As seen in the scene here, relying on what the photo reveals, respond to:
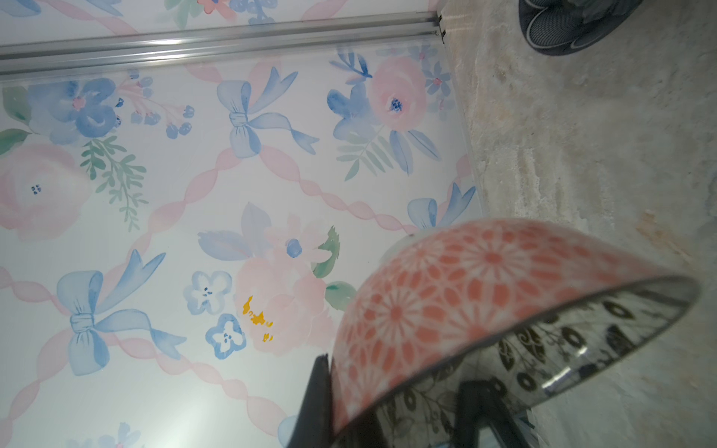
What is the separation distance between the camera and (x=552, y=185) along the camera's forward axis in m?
0.30

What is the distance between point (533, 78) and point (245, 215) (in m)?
0.45

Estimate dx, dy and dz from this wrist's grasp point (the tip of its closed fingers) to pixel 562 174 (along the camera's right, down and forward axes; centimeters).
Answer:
(26.0, -10.3, 19.4)

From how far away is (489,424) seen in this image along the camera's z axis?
0.391ft

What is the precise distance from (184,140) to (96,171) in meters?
0.14

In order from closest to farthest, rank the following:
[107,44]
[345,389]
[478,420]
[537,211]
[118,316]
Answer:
[345,389] → [478,420] → [537,211] → [118,316] → [107,44]

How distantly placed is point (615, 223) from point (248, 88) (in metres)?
0.55

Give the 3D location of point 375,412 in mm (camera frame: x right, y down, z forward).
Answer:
(9, 45, 64)

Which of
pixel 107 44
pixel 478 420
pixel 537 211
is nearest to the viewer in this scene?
pixel 478 420

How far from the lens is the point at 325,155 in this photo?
1.555ft

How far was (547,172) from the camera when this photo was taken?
0.31 metres

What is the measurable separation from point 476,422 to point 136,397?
48.2 cm

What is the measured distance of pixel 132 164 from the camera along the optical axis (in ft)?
1.40

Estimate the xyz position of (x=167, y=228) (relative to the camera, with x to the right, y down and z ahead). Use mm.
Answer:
(-285, 8, 419)

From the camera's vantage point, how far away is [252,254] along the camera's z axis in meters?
0.43

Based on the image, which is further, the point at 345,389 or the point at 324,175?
the point at 324,175

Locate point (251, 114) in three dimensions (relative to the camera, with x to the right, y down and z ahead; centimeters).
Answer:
(-16.2, -19.0, 46.5)

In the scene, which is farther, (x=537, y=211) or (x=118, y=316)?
(x=118, y=316)

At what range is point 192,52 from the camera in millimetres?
447

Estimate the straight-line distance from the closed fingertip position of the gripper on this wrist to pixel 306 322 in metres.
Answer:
0.35

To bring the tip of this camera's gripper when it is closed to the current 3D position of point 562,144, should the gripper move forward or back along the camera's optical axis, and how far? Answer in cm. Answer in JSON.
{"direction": "forward", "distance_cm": 18.9}

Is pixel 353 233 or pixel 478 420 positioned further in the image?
pixel 353 233

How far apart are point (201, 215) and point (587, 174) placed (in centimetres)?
52.5

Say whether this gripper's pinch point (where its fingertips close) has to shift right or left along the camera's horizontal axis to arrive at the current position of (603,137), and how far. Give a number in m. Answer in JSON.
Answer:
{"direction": "right", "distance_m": 0.260}

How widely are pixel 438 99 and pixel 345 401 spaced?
56.9 centimetres

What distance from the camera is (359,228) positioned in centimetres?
46.3

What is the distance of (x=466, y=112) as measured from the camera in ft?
1.40
